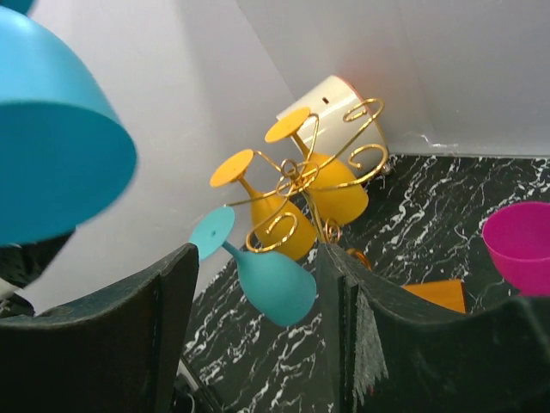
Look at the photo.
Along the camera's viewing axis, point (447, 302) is 49.8 cm out.
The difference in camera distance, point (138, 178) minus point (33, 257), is 49.0 cm.
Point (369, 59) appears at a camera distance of 75.7 cm.
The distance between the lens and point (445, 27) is 59.9 cm.
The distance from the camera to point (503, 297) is 48.0 cm.
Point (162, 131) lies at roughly 82.6 cm from the camera.
